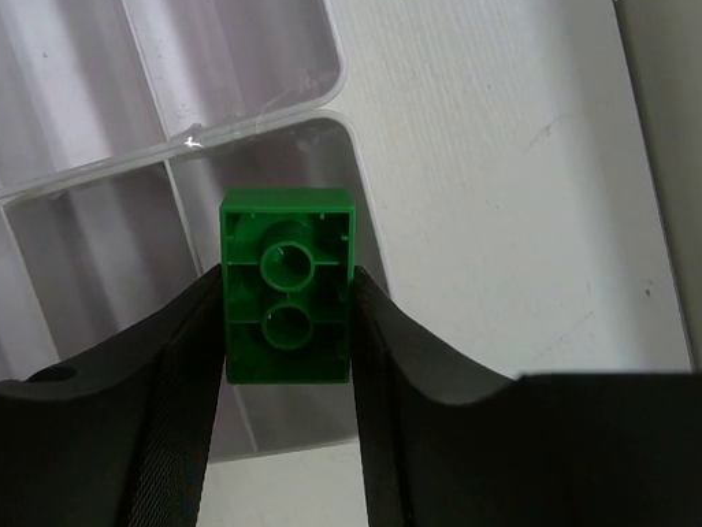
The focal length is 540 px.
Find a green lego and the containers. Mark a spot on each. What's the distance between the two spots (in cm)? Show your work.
Green lego: pixel (289, 293), depth ≈ 13.0 cm
Containers: pixel (78, 177), depth ≈ 15.4 cm
Gap across the image ≈ 6.9 cm
Depth gap = 15.4 - 13.0 = 2.4 cm
Straight-line distance = sqrt(gap across the image^2 + depth gap^2) = sqrt(6.9^2 + 2.4^2) = 7.3 cm
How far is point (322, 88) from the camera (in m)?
0.14
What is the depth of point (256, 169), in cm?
25.6
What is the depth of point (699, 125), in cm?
31.2
